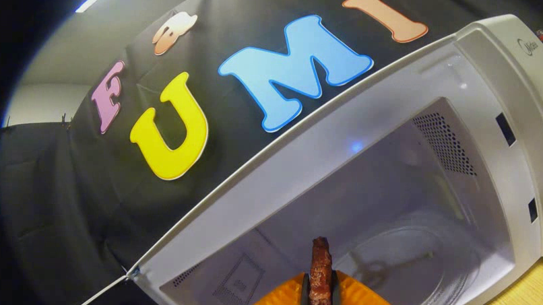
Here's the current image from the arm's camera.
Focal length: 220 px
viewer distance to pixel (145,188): 64.0 centimetres
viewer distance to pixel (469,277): 10.6 centimetres
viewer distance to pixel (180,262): 13.6 centimetres
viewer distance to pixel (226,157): 57.1 centimetres
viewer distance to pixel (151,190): 63.2 centimetres
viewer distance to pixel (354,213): 32.6 centimetres
